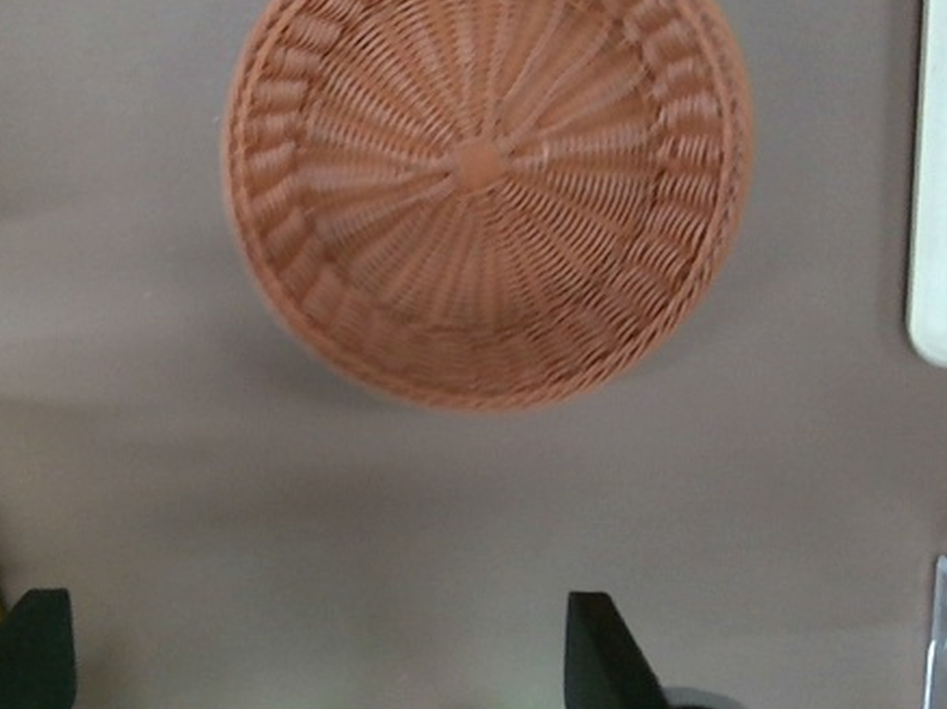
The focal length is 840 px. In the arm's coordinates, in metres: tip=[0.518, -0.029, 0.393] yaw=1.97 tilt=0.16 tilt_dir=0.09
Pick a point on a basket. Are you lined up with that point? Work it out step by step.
Basket: at (491, 113)
Where the gripper would land: (394, 229)
Gap right in the picture ≈ 0.059 m
Gap up in the picture ≈ 0.071 m
Picture right, in the arm's axes = (cos(yaw), sin(yaw)) = (cos(1.97), sin(1.97)) = (-0.389, 0.921)
Picture up, in the arm's axes = (-sin(yaw), cos(yaw)) = (-0.921, -0.389)
Move = gap right × picture right + gap up × picture up = 0.059 × (-0.389, 0.921) + 0.071 × (-0.921, -0.389) = (-0.088, 0.027) m
Target = tip + move = (0.518, -0.029) + (-0.088, 0.027) = (0.430, -0.002) m
Length of the move = √((-0.088)² + 0.027²) = 0.092 m
Lined up (within 0.02 m)? 0.092 ≥ 0.02, so no
